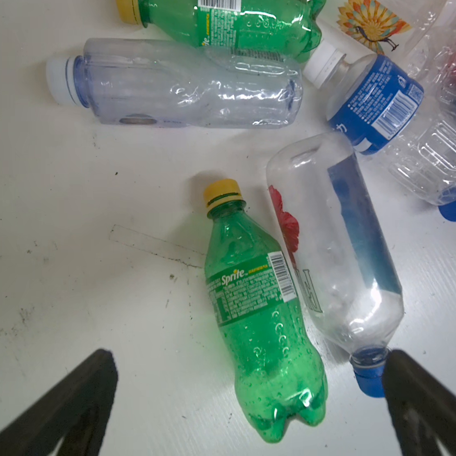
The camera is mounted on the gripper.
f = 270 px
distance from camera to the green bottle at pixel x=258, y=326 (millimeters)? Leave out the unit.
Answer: 170
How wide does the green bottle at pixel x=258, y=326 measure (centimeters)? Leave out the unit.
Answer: 5.5
